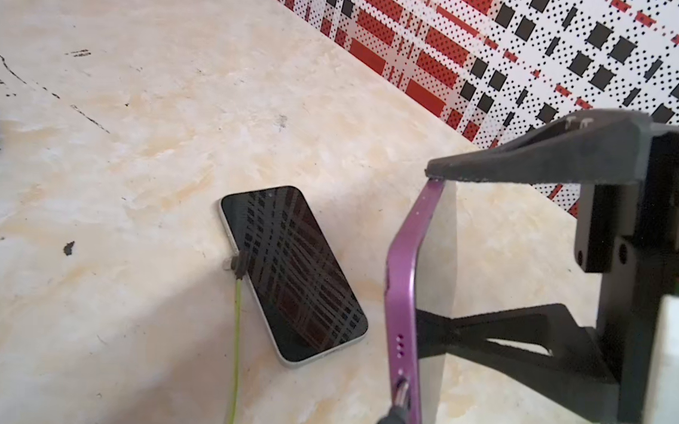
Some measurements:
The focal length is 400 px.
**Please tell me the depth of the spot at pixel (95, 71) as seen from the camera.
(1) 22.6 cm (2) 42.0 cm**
(2) 42.0 cm

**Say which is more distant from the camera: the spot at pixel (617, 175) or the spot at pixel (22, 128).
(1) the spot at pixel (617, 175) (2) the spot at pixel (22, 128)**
(2) the spot at pixel (22, 128)

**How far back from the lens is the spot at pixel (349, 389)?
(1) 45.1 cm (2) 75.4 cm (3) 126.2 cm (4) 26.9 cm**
(4) 26.9 cm

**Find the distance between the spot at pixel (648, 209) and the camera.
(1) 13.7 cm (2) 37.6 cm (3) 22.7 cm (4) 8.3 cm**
(1) 13.7 cm

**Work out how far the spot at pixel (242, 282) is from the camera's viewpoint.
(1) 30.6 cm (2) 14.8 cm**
(1) 30.6 cm

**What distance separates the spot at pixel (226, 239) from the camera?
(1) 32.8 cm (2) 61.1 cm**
(1) 32.8 cm

